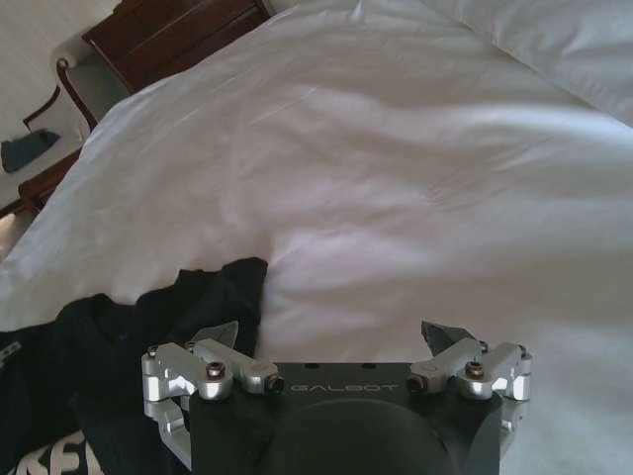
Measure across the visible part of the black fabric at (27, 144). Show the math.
Real span ≈ 21.9 cm
Edges: (25, 135), (33, 160)
Span in the image = √((33 − 25)² + (160 − 135)²) = 26 px
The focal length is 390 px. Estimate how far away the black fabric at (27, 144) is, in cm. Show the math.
Depth = focal length × real span / span in the image = 390 × 21.9 / 26 = 328.5 cm
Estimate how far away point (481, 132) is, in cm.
38.4
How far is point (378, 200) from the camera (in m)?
0.397
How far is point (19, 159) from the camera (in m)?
3.167
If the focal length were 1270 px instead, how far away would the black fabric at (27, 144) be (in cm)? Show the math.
Depth = focal length × real span / span in the image = 1270 × 21.9 / 26 = 1069.7 cm
